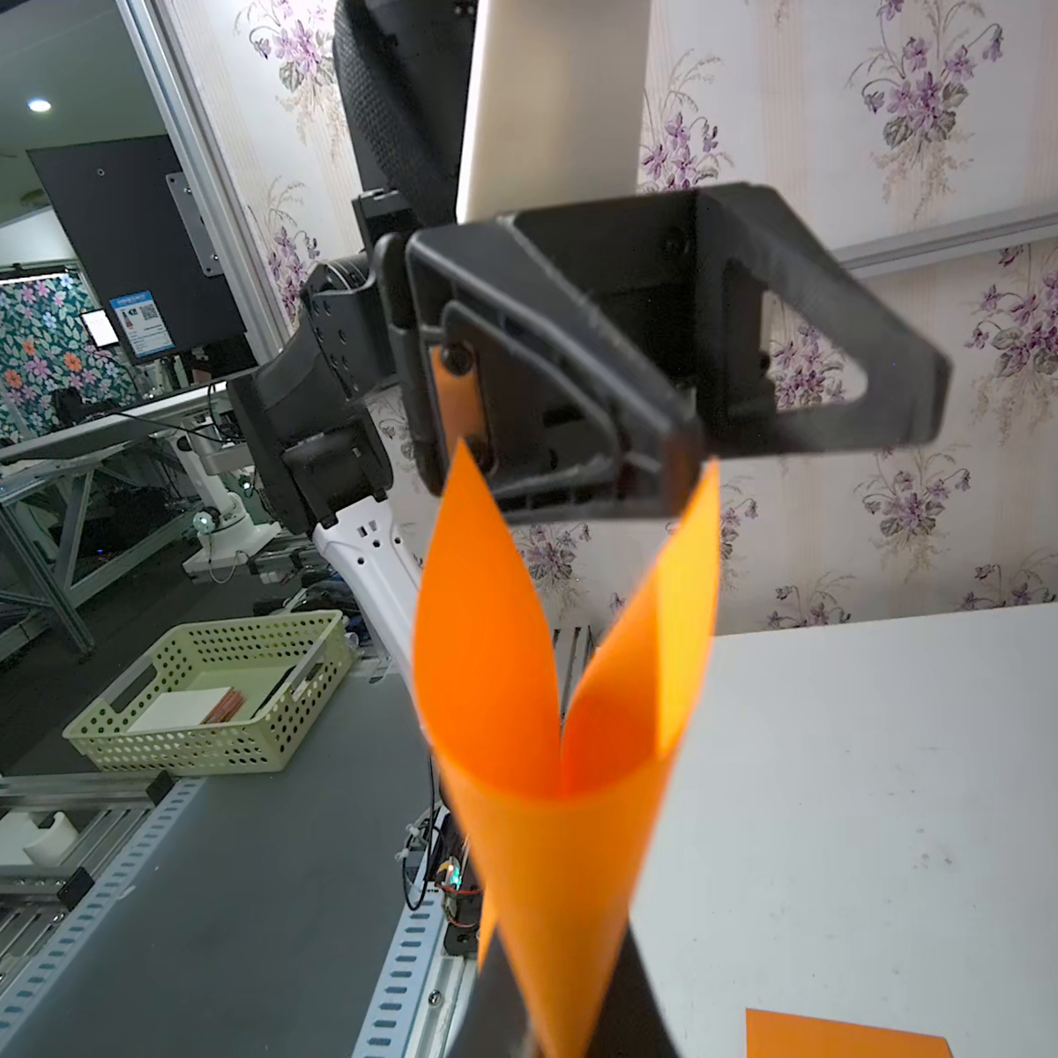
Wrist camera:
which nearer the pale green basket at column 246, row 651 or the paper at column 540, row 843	The paper.
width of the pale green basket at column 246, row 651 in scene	32.3 cm.
